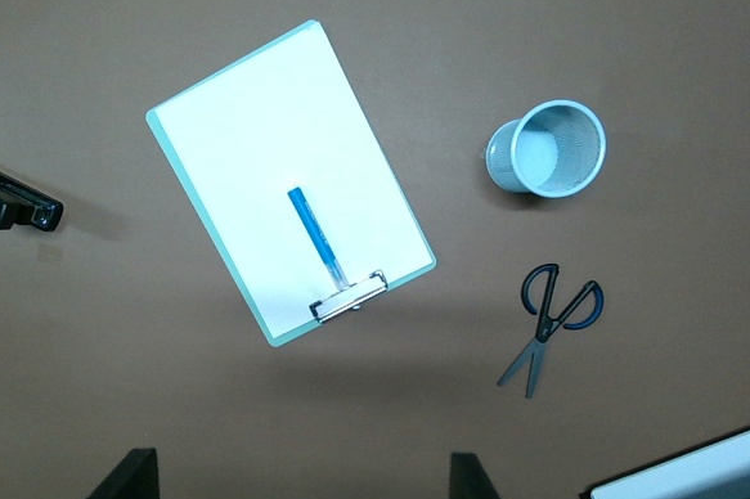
The separation between the fingertips and the blue marker measures 16.9 inches.
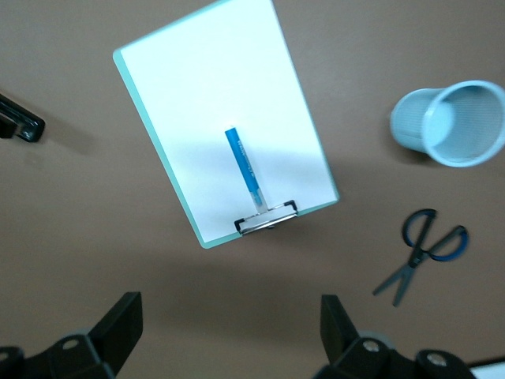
The separation between the fingertips and the blue marker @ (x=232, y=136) measures 11.5 inches.
